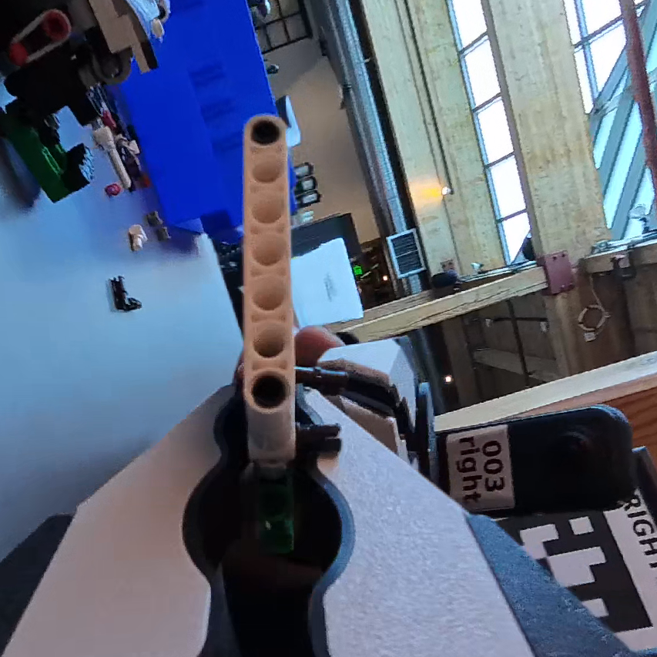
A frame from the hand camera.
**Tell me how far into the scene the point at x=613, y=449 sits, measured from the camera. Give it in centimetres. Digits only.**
26.2

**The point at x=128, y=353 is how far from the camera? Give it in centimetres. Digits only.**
28.6

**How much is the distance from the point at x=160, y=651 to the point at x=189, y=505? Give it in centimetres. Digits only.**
2.8

